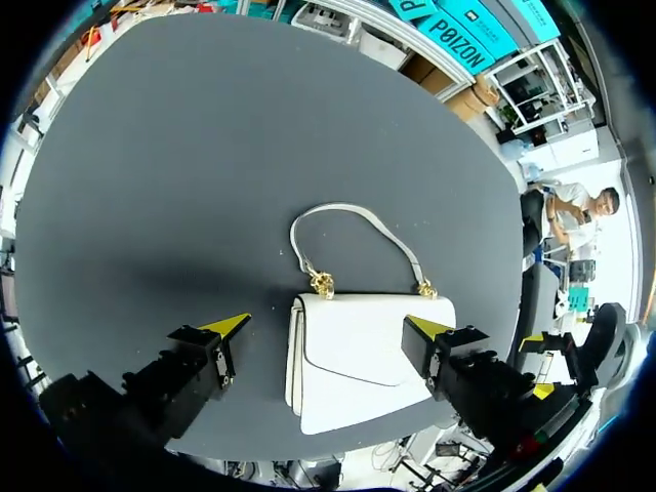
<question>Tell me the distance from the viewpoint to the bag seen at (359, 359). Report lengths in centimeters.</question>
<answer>approximately 17.0 cm</answer>
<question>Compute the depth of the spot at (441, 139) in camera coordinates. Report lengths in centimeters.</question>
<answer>approximately 33.6 cm</answer>
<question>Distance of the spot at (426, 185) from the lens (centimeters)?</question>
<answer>approximately 30.1 cm</answer>
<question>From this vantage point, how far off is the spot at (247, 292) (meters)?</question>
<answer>approximately 0.194 m</answer>
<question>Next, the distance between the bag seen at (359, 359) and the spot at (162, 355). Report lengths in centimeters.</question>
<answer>approximately 15.7 cm</answer>
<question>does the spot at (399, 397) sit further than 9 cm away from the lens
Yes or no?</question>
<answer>yes</answer>
